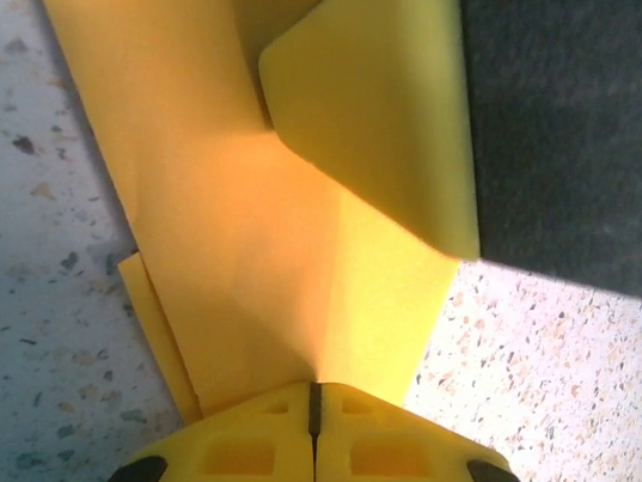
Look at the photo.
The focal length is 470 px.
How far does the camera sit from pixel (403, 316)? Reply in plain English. Pixel (403, 316) has a depth from the camera of 4.2 inches.
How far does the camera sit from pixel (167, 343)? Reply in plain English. Pixel (167, 343) has a depth from the camera of 3.0 inches.
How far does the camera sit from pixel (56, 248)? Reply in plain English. Pixel (56, 248) has a depth from the camera of 2.5 inches.
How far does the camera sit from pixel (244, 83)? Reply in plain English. Pixel (244, 83) has a depth from the camera of 2.9 inches.
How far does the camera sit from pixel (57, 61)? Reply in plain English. Pixel (57, 61) has a depth from the camera of 2.3 inches.
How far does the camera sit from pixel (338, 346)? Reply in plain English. Pixel (338, 346) has a depth from the camera of 3.8 inches.
